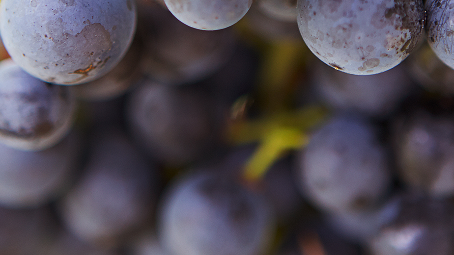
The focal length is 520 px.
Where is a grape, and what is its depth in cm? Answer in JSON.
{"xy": [110, 191], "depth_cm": 6.7}
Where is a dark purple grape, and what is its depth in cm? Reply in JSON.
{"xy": [17, 168], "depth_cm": 6.3}
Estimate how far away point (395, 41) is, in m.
0.040
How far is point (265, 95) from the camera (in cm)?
7.2
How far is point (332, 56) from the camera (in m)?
0.041
